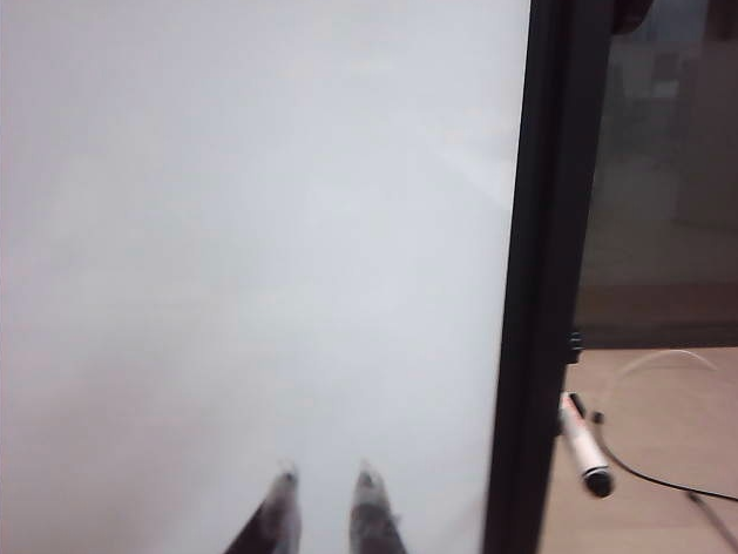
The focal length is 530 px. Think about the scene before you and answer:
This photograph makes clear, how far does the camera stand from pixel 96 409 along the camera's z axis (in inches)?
13.42

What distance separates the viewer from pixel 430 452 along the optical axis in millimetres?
352

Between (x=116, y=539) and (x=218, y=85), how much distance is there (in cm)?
31.4

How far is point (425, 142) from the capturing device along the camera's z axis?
0.285 m

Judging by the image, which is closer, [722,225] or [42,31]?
[42,31]

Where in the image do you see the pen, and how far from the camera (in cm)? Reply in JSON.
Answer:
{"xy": [584, 445], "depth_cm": 30.8}

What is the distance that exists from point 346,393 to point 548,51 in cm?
22.5

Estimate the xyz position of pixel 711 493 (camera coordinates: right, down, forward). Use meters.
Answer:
(0.930, 0.588, 1.440)

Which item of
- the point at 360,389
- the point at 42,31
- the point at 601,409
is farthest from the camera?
the point at 601,409

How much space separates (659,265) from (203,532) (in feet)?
6.812

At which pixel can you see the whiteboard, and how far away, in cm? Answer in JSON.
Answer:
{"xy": [252, 229], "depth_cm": 30.2}

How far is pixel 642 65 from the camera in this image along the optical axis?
1.766 m

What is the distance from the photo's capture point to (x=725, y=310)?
7.150ft

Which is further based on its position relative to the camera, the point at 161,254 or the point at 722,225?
the point at 722,225

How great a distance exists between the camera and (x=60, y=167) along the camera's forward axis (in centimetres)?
29.1

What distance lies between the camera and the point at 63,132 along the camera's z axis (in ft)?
0.933

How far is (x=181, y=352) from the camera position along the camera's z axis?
328 millimetres

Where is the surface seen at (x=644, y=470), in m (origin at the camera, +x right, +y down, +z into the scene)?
(0.793, 0.555, 1.535)

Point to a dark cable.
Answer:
(663, 481)

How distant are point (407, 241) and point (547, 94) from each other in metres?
0.105
